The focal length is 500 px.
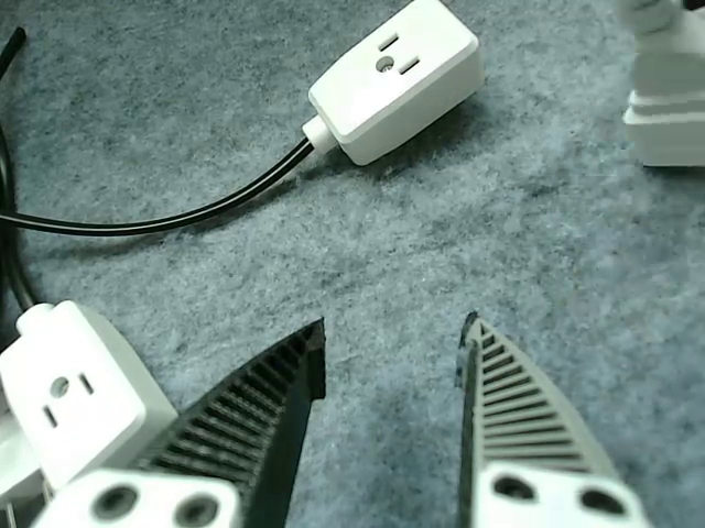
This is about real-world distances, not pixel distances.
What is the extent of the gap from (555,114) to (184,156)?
0.409 feet

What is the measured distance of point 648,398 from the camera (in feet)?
0.396

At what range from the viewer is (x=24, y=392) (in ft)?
0.433

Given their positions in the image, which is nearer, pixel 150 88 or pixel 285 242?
pixel 285 242

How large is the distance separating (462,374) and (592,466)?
0.043 meters

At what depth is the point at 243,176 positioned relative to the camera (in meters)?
0.169

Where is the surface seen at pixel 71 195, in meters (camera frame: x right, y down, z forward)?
(-0.101, -0.025, 0.180)

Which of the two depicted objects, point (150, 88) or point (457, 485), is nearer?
point (457, 485)

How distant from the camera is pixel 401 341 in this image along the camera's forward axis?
0.450 feet

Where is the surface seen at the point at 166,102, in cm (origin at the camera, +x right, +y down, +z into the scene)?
(-7.0, -6.1, 18.9)

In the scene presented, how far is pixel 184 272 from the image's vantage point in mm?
159

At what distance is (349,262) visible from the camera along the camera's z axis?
0.489 feet

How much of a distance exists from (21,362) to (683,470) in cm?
16.9

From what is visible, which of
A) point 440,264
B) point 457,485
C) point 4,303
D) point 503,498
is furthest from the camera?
point 4,303

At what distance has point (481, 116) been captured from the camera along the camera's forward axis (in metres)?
0.159

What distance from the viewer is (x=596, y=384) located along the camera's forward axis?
0.124 m

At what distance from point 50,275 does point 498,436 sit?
15.3cm

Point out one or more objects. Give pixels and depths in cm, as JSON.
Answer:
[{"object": "corded socket", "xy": [397, 78], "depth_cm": 14.5}]
